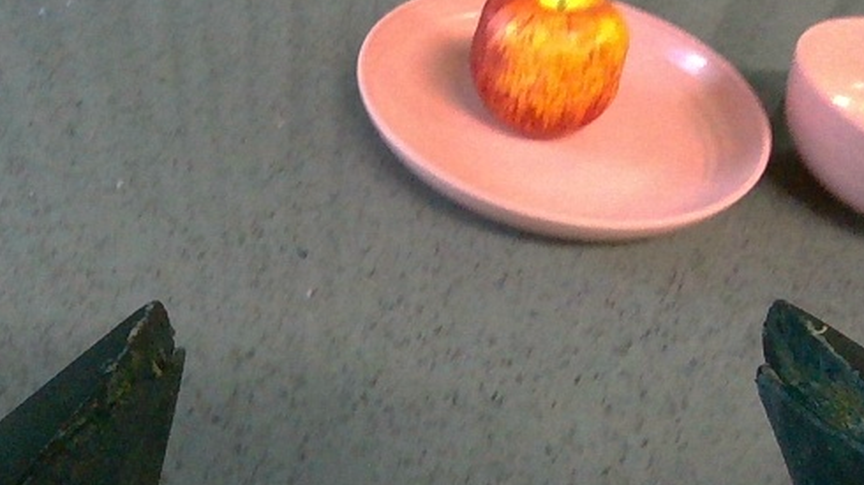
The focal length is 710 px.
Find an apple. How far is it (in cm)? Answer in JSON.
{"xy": [552, 37], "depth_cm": 29.5}
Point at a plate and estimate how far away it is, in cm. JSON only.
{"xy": [677, 149], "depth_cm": 33.6}
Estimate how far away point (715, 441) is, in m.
0.23
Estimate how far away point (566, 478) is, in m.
0.21
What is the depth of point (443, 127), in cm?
33.4
